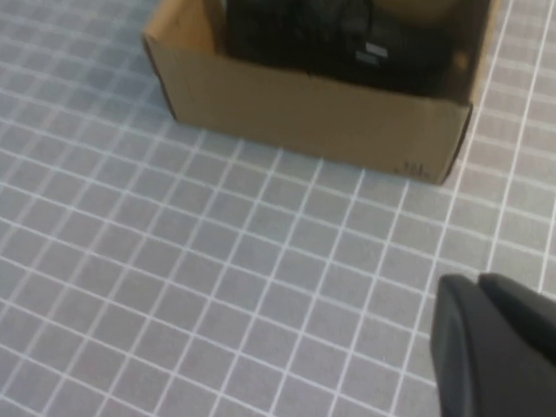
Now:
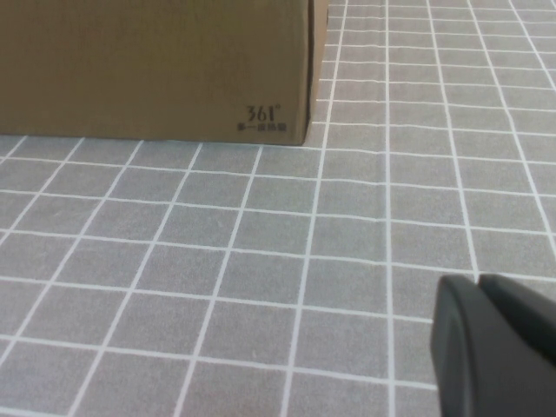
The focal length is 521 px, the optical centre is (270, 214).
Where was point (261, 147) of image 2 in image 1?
[408, 181]
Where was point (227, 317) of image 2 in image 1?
[371, 327]
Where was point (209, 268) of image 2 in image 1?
[363, 287]
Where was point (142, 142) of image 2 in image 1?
[322, 160]
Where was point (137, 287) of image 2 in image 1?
[320, 293]
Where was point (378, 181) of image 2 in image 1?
[490, 233]
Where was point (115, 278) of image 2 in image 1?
[306, 283]
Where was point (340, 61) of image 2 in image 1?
[491, 84]
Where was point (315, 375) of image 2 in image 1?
[418, 377]
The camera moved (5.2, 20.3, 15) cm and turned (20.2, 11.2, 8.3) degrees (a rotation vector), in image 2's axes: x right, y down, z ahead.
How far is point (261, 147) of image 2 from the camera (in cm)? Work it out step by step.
Same point in image 1: (408, 181)
Lens distortion: small
Without the rotation = (408, 181) rotated by (-20.2, -11.2, -8.3) degrees = (313, 354)
Shift in y = 354 − 147 = 207 px
Pixels from centre = 354 − 214 = 140 px
Depth = (focal length × move down − pixels from centre × move ahead) ÷ shift = (521 × 20.3 − 140 × 15) ÷ 207 = (10576.3 − 2100) ÷ 207 = 8476.3 ÷ 207 = 40.9 cm
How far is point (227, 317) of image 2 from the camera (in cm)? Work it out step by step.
Same point in image 1: (371, 327)
Lens distortion: small
Without the rotation = (371, 327) rotated by (-20.2, -11.2, -8.3) degrees = (306, 528)
Shift in y = 528 − 317 = 211 px
Pixels from centre = 528 − 214 = 314 px
Depth = (focal length × move down − pixels from centre × move ahead) ÷ shift = (521 × 20.3 − 314 × 15) ÷ 211 = (10576.3 − 4710) ÷ 211 = 5866.3 ÷ 211 = 27.8 cm
